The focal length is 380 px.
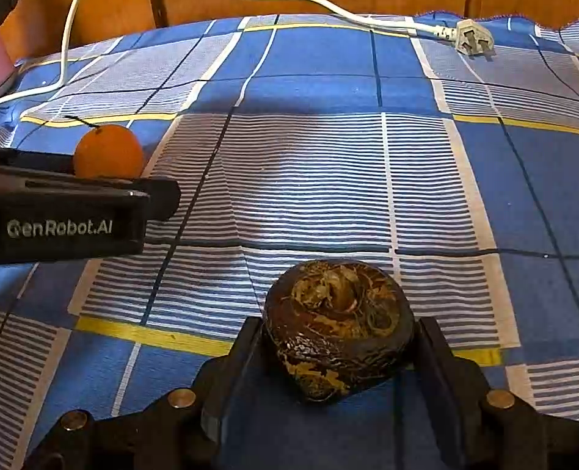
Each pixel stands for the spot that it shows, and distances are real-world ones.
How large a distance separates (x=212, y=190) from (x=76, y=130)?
0.494 feet

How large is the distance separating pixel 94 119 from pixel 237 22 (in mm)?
189

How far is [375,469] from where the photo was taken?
0.09m

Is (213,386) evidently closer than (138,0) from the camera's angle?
Yes

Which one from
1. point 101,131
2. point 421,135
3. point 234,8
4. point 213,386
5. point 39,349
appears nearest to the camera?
point 213,386

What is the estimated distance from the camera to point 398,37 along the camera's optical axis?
30.2 centimetres

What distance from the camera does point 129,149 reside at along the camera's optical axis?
18.1cm

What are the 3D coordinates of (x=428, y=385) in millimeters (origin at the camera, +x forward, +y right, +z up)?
(90, 36, -41)

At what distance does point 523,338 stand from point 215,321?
112mm

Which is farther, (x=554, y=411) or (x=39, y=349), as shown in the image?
(x=39, y=349)

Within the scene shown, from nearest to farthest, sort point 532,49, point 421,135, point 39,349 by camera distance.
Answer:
point 39,349 → point 421,135 → point 532,49

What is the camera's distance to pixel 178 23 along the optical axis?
41.4 centimetres

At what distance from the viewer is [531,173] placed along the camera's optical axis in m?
0.17

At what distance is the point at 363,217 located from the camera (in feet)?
0.52

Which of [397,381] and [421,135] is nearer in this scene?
[397,381]

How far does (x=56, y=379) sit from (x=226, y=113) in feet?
0.60

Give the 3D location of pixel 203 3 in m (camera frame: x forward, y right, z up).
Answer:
(0.388, -0.114, 0.278)

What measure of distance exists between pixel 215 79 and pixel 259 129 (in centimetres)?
8.8

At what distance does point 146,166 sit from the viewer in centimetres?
20.4

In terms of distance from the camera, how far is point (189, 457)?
0.214ft

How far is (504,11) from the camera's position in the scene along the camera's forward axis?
330mm

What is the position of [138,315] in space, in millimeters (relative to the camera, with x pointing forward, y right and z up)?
(137, -60, -31)

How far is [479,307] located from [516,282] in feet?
0.07
